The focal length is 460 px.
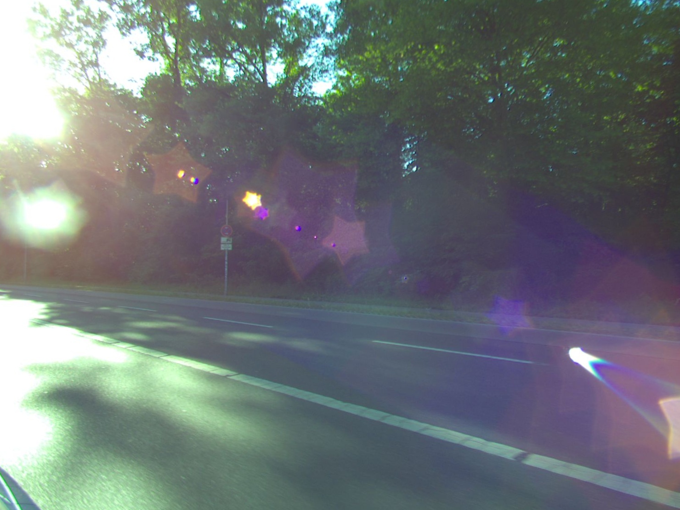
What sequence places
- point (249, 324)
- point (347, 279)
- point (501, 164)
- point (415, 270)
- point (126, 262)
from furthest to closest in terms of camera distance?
point (126, 262), point (347, 279), point (415, 270), point (501, 164), point (249, 324)

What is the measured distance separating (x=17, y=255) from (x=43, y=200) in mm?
23196

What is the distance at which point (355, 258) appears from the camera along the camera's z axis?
20.7 meters

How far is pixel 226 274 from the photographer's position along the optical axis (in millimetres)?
32226

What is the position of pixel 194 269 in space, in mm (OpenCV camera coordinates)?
(-10305, 970, 33410)

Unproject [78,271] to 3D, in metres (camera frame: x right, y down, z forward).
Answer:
(-23.64, 1.47, 43.16)

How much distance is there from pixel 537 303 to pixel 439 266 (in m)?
4.47

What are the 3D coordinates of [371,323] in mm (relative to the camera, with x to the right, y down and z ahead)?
(755, 1598, 10952)

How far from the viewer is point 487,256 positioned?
1647 cm

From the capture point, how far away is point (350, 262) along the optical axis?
2213cm

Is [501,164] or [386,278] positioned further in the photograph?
[386,278]

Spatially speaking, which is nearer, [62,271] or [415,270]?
[415,270]

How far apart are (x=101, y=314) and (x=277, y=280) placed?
37.9 ft

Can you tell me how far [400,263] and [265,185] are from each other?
767cm

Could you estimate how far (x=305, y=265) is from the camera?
24.4 meters

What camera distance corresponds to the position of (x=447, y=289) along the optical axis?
802 inches

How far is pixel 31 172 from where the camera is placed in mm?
45676

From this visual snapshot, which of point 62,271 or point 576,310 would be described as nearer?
point 576,310

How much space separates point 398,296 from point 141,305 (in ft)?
32.4

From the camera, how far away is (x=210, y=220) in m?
40.7

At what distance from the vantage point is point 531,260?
51.3 ft

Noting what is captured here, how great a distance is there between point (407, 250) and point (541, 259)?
524 cm

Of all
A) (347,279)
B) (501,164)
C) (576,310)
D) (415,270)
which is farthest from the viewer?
(347,279)
